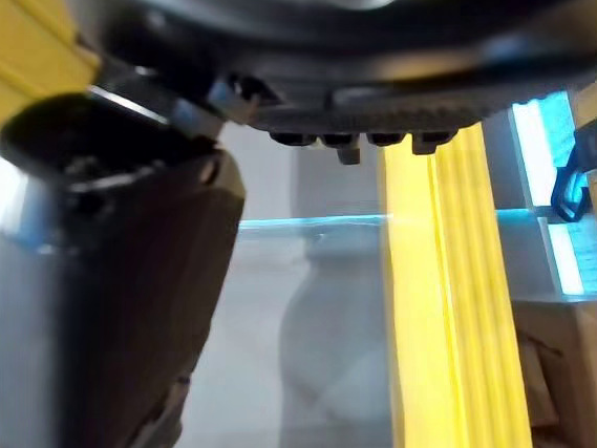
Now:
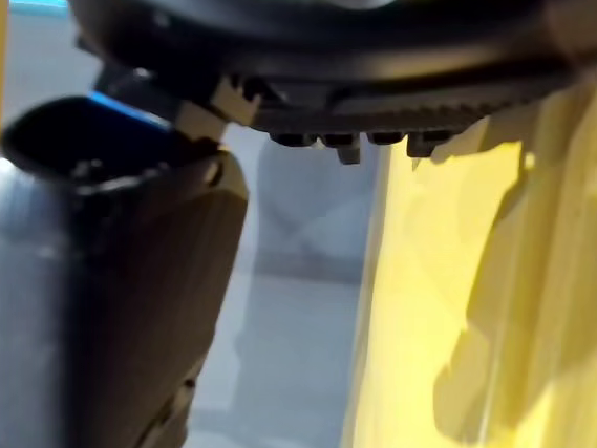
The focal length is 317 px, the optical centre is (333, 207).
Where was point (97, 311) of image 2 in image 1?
on the gripper
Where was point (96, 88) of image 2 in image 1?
on the gripper
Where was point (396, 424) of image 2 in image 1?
out of view
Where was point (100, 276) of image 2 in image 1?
on the gripper
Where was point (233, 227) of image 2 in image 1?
on the gripper
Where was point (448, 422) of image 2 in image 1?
out of view
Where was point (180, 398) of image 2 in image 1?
on the gripper
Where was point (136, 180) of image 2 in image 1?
on the gripper
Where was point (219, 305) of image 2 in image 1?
on the gripper
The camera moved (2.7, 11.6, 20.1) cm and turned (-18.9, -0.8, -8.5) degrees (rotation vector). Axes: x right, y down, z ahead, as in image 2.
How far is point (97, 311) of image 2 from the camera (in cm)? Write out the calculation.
In image 1: it moves with the camera, so can't triangulate
Depth ≈ 4.3 cm
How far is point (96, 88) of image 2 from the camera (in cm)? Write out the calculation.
In image 1: it moves with the camera, so can't triangulate
Depth ≈ 5.1 cm
